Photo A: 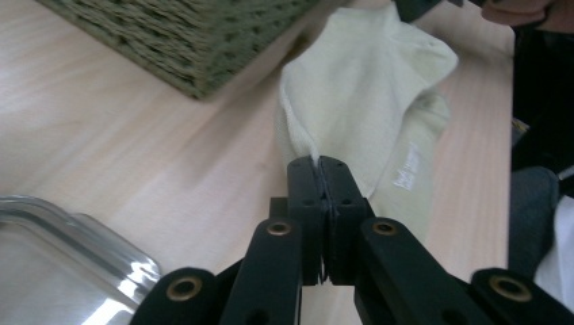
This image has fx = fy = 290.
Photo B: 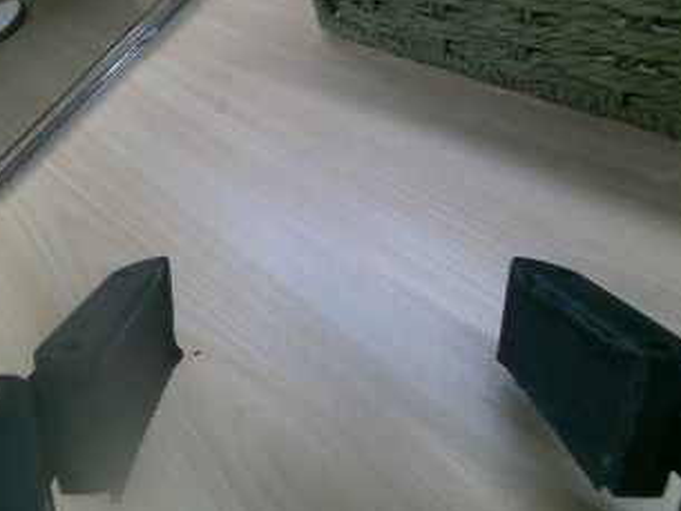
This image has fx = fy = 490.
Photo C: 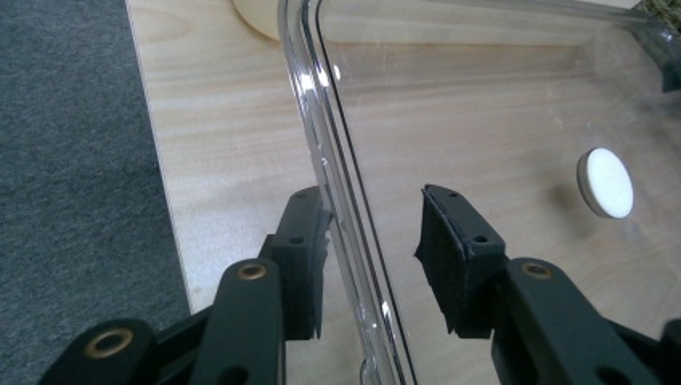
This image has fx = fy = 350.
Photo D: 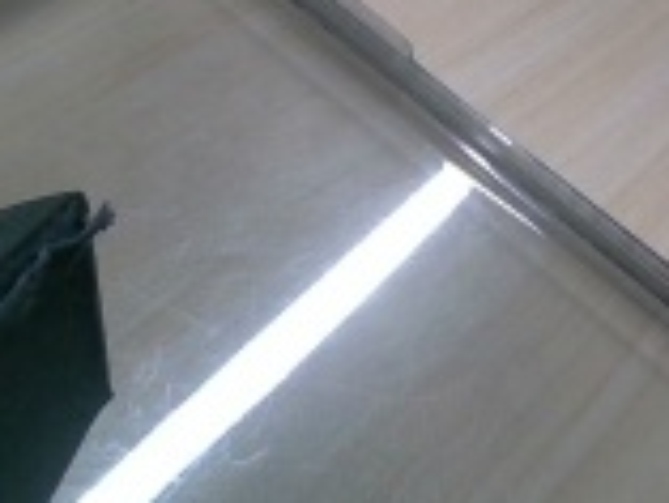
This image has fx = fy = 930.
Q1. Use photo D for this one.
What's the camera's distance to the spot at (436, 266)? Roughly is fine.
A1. I'd say 169 mm.

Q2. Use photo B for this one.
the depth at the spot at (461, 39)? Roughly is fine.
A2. Depth: 156 mm.

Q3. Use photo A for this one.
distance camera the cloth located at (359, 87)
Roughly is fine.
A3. The cloth located at (359, 87) sits about 159 mm away.

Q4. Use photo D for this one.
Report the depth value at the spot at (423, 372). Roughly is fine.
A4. Roughly 157 mm.

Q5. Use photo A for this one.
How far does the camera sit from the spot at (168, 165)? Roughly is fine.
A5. About 146 mm from the camera.

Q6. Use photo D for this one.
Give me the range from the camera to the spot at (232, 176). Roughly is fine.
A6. Maybe 173 mm.

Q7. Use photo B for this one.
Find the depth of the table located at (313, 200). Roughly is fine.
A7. About 162 mm from the camera.

